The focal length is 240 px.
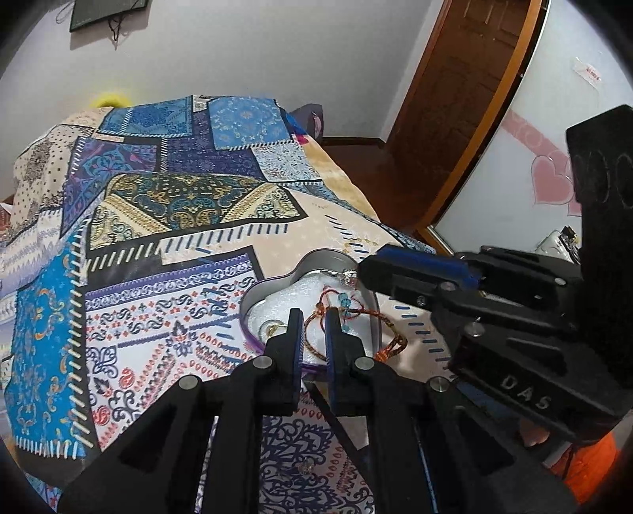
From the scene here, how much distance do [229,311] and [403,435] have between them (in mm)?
162

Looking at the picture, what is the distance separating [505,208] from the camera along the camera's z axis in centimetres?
80.6

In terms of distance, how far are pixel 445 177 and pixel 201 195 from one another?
1.74m

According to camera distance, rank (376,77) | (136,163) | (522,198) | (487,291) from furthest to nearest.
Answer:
(376,77) → (522,198) → (136,163) → (487,291)

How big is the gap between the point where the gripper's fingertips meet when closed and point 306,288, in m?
0.06

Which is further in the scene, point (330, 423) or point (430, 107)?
point (430, 107)

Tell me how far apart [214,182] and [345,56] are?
154.3 centimetres

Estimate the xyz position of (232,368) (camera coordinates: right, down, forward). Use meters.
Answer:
(-0.060, 0.081, 0.153)

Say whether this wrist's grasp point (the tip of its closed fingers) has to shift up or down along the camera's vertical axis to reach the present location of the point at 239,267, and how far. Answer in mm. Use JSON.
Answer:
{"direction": "up", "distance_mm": 24}

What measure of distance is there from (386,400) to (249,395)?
0.132 ft

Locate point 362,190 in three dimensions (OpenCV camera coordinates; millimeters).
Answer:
(287, -409, 1492)

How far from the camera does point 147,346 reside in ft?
0.46

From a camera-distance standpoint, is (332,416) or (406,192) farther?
(406,192)

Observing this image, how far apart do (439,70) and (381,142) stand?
0.90 m

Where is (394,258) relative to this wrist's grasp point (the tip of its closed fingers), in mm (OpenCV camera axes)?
(39, -33, -13)

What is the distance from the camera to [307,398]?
14.6cm

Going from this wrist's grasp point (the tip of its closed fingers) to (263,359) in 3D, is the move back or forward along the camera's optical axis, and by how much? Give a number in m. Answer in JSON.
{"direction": "back", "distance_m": 0.051}

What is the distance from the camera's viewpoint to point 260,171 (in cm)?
47.4

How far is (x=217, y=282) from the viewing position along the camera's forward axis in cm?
19.1

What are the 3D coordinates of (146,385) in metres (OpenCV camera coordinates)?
(-0.121, 0.093, 0.123)

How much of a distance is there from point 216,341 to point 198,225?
11.1cm

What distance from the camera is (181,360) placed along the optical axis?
0.474 feet

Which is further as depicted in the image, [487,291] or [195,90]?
[195,90]

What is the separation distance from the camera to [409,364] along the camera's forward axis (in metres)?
0.17

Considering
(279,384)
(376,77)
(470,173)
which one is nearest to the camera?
(279,384)

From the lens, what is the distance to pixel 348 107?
5.118ft

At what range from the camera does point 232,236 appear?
0.22 meters
